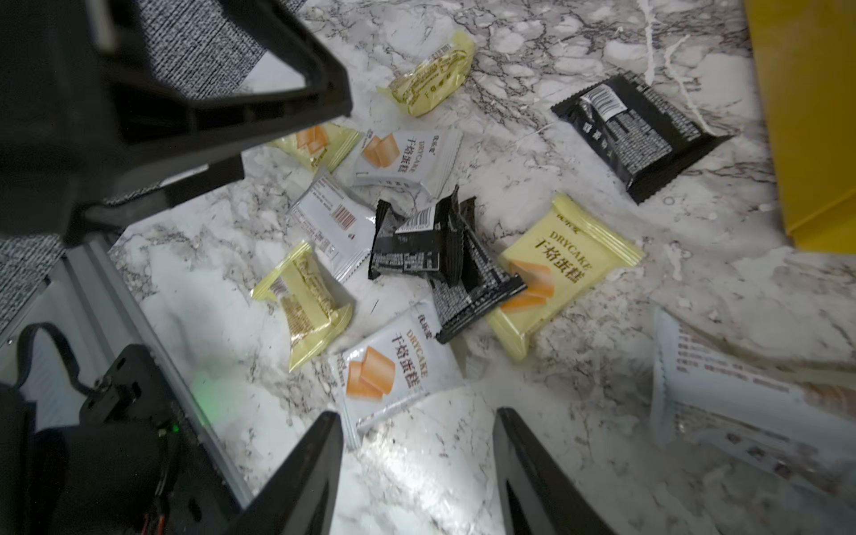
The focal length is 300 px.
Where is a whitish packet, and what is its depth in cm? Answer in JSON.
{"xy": [399, 366], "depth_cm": 17.8}
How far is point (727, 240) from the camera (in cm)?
16.2
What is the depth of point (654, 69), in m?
0.212
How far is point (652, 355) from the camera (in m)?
0.155
